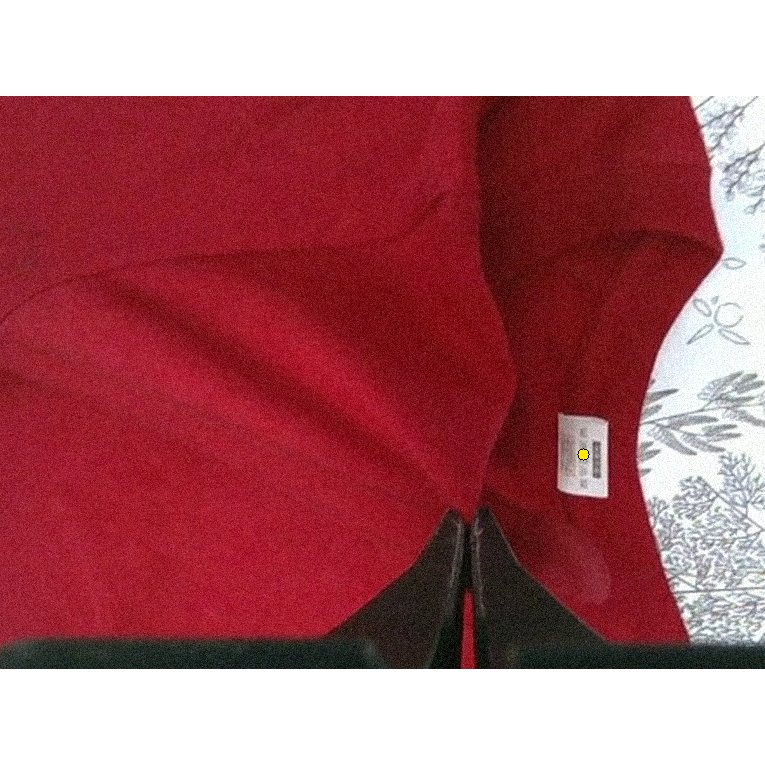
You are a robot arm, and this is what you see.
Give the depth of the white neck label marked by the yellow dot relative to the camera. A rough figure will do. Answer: Roughly 0.22 m.
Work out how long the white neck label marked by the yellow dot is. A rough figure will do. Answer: Roughly 0.03 m.
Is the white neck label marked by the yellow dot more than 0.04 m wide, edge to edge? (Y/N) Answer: N.
